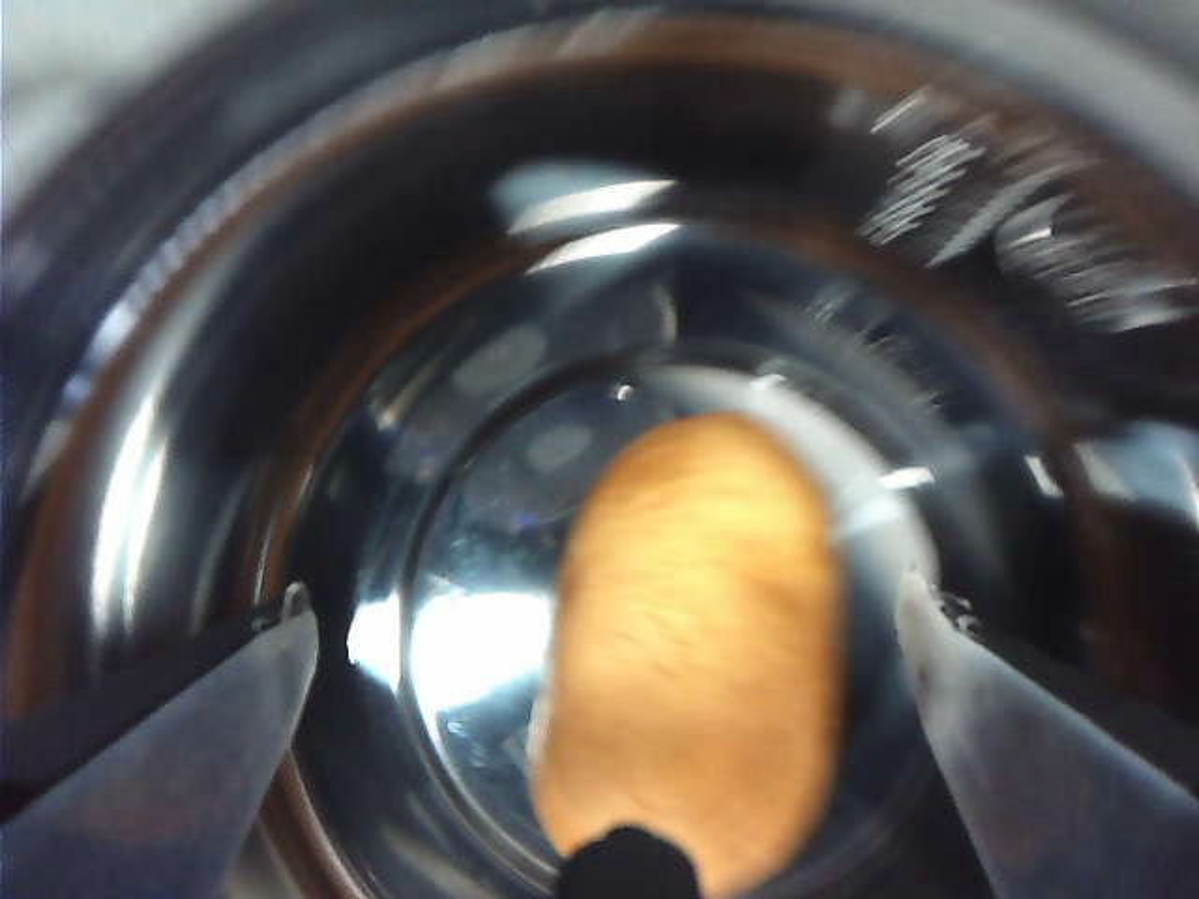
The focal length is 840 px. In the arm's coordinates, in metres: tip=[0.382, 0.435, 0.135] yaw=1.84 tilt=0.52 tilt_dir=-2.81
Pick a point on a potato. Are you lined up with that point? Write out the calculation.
Potato: pixel (694, 639)
Going straight down, the gripper lands at: (615, 607)
Error right in the picture ≈ 0.013 m
Error up in the picture ≈ -0.005 m
Picture right, in the arm's axes = (cos(yaw), sin(yaw)) = (cos(1.84), sin(1.84)) = (-0.266, 0.964)
Picture up, in the arm's axes = (-sin(yaw), cos(yaw)) = (-0.964, -0.266)
Move = error right · picture right + error up · picture up = 0.013 · (-0.266, 0.964) + (-0.005) · (-0.964, -0.266) = (0.001, 0.014) m
Goal = tip + move = (0.382, 0.435) + (0.001, 0.014) = (0.383, 0.449) m
Distance to move = √(0.001² + 0.014²) = 0.014 m
Lined up (within 0.02 m)? 0.014 < 0.02, so yes
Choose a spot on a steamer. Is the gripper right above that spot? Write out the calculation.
Steamer: pixel (227, 375)
Going straight down, the gripper lands at: (615, 607)
Error right in the picture ≈ -0.075 m
Error up in the picture ≈ 0.041 m
Picture right, in the arm's axes = (cos(yaw), sin(yaw)) = (cos(1.84), sin(1.84)) = (-0.266, 0.964)
Picture up, in the arm's axes = (-sin(yaw), cos(yaw)) = (-0.964, -0.266)
Move = error right · picture right + error up · picture up = -0.075 · (-0.266, 0.964) + 0.041 · (-0.964, -0.266) = (-0.020, -0.083) m
Goal = tip + move = (0.382, 0.435) + (-0.020, -0.083) = (0.362, 0.352) m
Distance to move = √((-0.020)² + (-0.083)²) = 0.085 m
Lined up (within 0.02 m)? 0.085 ≥ 0.02, so no
